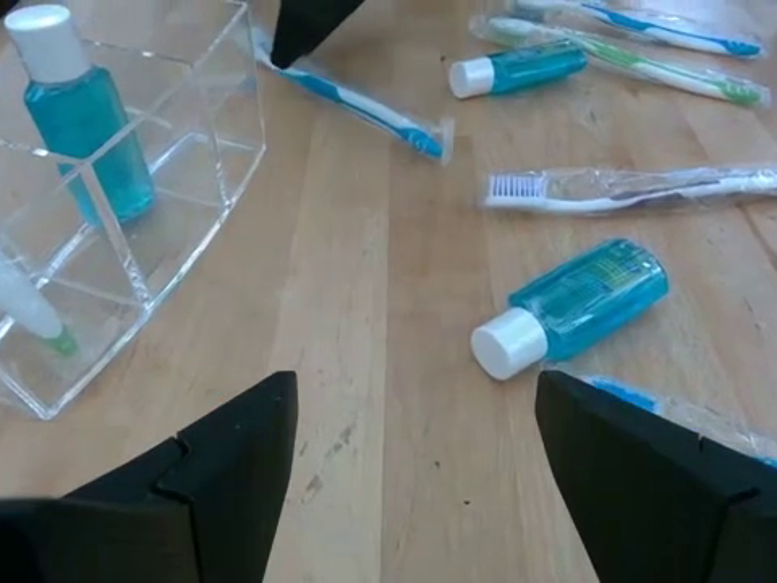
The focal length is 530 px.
(1) Tell me if the small blue bottle seen at x=583, y=298 is wider than 7 centimetres. (yes/no)
Solution: no
(2) Tell me if the white cap seen at x=509, y=339 is wider than 5.2 centimetres. (yes/no)
Solution: no
(3) How far away does the small blue bottle seen at x=583, y=298 sit from the point where this was shot? Use cm. Tell me briefly.
Solution: The camera is 21.0 centimetres from the small blue bottle seen at x=583, y=298.
(4) Distance of the small blue bottle seen at x=583, y=298 relative to the white cap seen at x=509, y=339? Use cm. Tell me briefly.
Solution: About 3.9 centimetres, straight-line.
